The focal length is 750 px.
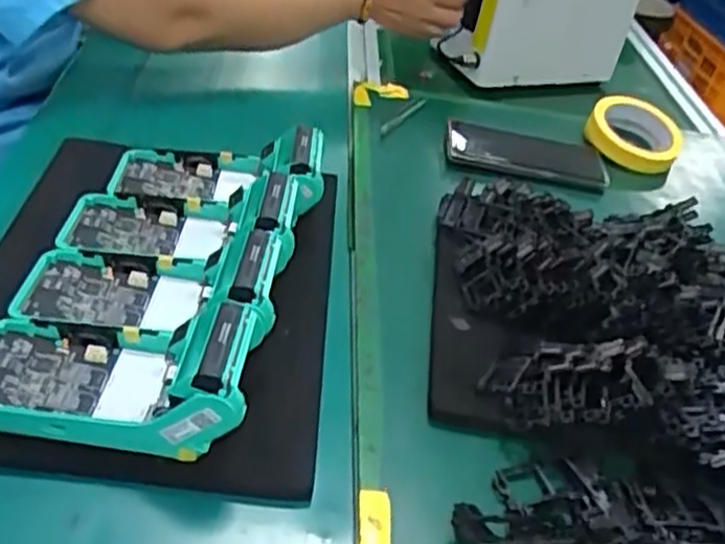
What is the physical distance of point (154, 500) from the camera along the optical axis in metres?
0.423

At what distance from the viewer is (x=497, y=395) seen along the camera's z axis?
18.87 inches

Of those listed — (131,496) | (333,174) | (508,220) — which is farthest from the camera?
(333,174)

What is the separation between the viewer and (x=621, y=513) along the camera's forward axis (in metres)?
0.431

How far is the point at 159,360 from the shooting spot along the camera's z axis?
0.471 m

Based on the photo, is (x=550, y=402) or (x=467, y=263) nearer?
(x=550, y=402)

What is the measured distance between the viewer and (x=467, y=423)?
476 mm

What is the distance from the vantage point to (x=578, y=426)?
0.460 m

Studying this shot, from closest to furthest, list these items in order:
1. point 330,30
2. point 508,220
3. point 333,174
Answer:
point 508,220
point 333,174
point 330,30

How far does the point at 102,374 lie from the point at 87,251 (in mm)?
114

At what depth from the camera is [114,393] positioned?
1.555 feet

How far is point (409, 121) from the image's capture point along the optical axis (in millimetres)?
796

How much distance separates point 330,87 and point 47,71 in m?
0.298

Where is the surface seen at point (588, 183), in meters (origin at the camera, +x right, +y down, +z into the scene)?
(0.223, -0.087, 0.740)

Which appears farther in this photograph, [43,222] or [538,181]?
[538,181]

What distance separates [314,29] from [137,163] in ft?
1.081

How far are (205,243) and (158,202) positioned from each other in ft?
0.157

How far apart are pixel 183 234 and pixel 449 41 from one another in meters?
0.473

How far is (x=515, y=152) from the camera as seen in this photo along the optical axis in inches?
30.53

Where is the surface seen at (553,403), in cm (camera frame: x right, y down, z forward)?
(12.2, 8.3, 47.6)

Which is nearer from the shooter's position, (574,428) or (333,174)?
(574,428)

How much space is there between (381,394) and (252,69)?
18.54 inches

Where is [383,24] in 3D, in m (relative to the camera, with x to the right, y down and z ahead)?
(0.026, -0.302, 0.915)
